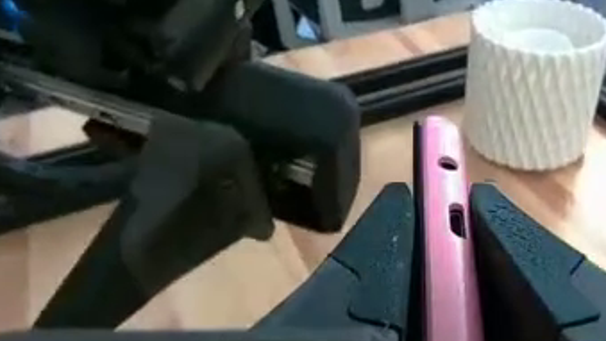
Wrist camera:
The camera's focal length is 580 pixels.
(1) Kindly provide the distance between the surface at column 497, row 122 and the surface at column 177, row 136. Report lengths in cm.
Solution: 39.0
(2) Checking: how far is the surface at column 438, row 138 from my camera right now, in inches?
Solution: 4.2
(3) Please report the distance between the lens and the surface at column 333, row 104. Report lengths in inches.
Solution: 6.5
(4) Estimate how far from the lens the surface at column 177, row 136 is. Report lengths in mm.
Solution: 168
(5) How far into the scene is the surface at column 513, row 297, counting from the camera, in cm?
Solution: 7.2
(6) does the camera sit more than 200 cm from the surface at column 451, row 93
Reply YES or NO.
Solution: NO.
